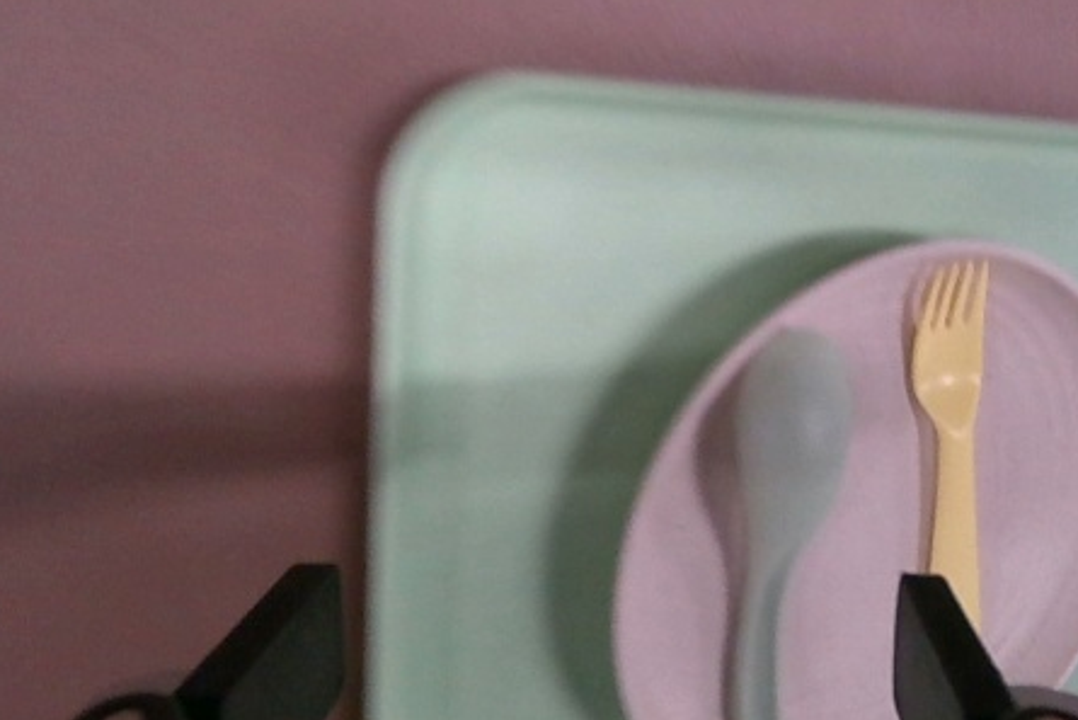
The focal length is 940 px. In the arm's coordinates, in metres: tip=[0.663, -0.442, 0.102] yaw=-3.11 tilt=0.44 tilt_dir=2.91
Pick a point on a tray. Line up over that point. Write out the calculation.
Tray: pixel (587, 236)
Where the gripper would land: (486, 436)
Error right in the picture ≈ 0.030 m
Error up in the picture ≈ 0.052 m
Picture right, in the arm's axes = (cos(yaw), sin(yaw)) = (cos(-3.11), sin(-3.11)) = (-1.000, -0.032)
Picture up, in the arm's axes = (-sin(yaw), cos(yaw)) = (0.032, -1.000)
Move = error right * picture right + error up * picture up = 0.030 * (-1.000, -0.032) + 0.052 * (0.032, -1.000) = (-0.028, -0.053) m
Target = tip + move = (0.663, -0.442) + (-0.028, -0.053) = (0.635, -0.495) m
Distance to move = sqrt((-0.028)^2 + (-0.053)^2) = 0.060 m
Lined up before moving (within 0.02 m)? 0.060 >= 0.02, so no
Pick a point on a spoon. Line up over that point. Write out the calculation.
Spoon: pixel (793, 393)
Where the gripper would land: (486, 436)
Error right in the picture ≈ 0.088 m
Error up in the picture ≈ 0.002 m
Picture right, in the arm's axes = (cos(yaw), sin(yaw)) = (cos(-3.11), sin(-3.11)) = (-1.000, -0.032)
Picture up, in the arm's axes = (-sin(yaw), cos(yaw)) = (0.032, -1.000)
Move = error right * picture right + error up * picture up = 0.088 * (-1.000, -0.032) + 0.002 * (0.032, -1.000) = (-0.088, -0.005) m
Target = tip + move = (0.663, -0.442) + (-0.088, -0.005) = (0.575, -0.447) m
Distance to move = sqrt((-0.088)^2 + (-0.005)^2) = 0.088 m
Lined up before moving (within 0.02 m)? 0.088 >= 0.02, so no
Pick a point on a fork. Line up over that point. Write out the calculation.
Fork: pixel (948, 343)
Where the gripper would land: (486, 436)
Error right in the picture ≈ 0.145 m
Error up in the picture ≈ 0.010 m
Picture right, in the arm's axes = (cos(yaw), sin(yaw)) = (cos(-3.11), sin(-3.11)) = (-1.000, -0.032)
Picture up, in the arm's axes = (-sin(yaw), cos(yaw)) = (0.032, -1.000)
Move = error right * picture right + error up * picture up = 0.145 * (-1.000, -0.032) + 0.010 * (0.032, -1.000) = (-0.145, -0.015) m
Target = tip + move = (0.663, -0.442) + (-0.145, -0.015) = (0.518, -0.457) m
Distance to move = sqrt((-0.145)^2 + (-0.015)^2) = 0.146 m
Lined up before moving (within 0.02 m)? 0.146 >= 0.02, so no
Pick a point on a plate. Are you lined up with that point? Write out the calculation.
Plate: pixel (1062, 435)
Where the gripper would land: (486, 436)
Error right in the picture ≈ 0.201 m
Error up in the picture ≈ -0.032 m
Picture right, in the arm's axes = (cos(yaw), sin(yaw)) = (cos(-3.11), sin(-3.11)) = (-1.000, -0.032)
Picture up, in the arm's axes = (-sin(yaw), cos(yaw)) = (0.032, -1.000)
Move = error right * picture right + error up * picture up = 0.201 * (-1.000, -0.032) + (-0.032) * (0.032, -1.000) = (-0.202, 0.026) m
Target = tip + move = (0.663, -0.442) + (-0.202, 0.026) = (0.461, -0.416) m
Distance to move = sqrt((-0.202)^2 + 0.026^2) = 0.204 m
Lined up (within 0.02 m)? 0.204 >= 0.02, so no
